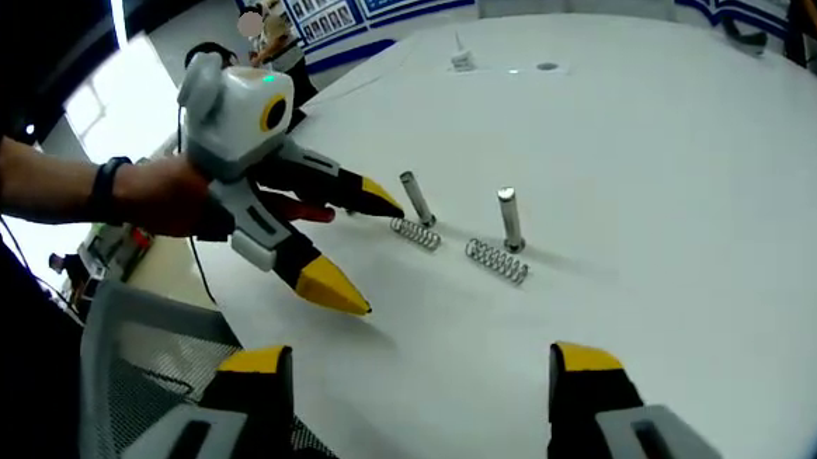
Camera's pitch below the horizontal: 43°
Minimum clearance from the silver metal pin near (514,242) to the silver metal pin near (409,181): 7.3 centimetres
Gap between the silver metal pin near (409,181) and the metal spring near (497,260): 4.5 centimetres
